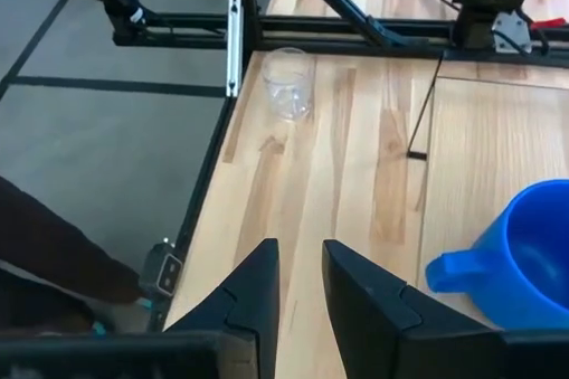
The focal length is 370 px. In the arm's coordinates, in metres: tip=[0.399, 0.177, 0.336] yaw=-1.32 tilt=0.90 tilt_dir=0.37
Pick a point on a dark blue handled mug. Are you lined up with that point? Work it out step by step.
Dark blue handled mug: pixel (556, 255)
Where the gripper would land if lowered straight down: (329, 366)
Error right in the picture ≈ 0.174 m
Error up in the picture ≈ 0.058 m
Picture right, in the arm's axes = (cos(yaw), sin(yaw)) = (cos(-1.32), sin(-1.32)) = (0.248, -0.969)
Picture up, in the arm's axes = (-sin(yaw), cos(yaw)) = (0.969, 0.248)
Move = error right × picture right + error up × picture up = 0.174 × (0.248, -0.969) + 0.058 × (0.969, 0.248) = (0.099, -0.154) m
Target = tip + move = (0.399, 0.177) + (0.099, -0.154) = (0.498, 0.023) m
Distance to move = √(0.099² + (-0.154)²) = 0.183 m
Lined up (within 0.02 m)? 0.183 ≥ 0.02, so no
